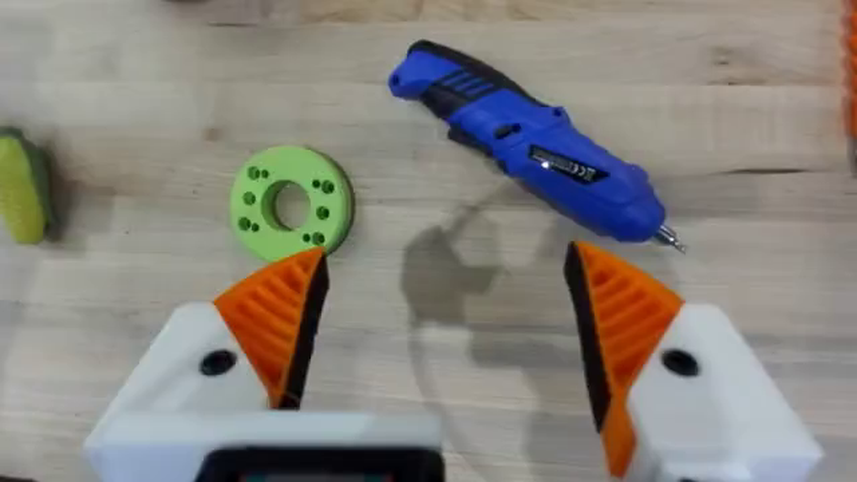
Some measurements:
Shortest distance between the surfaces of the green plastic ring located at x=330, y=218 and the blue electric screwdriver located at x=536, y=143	66 mm
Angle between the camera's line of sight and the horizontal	82 deg
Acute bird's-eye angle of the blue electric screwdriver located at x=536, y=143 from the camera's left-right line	35 deg
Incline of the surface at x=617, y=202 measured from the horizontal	9 deg
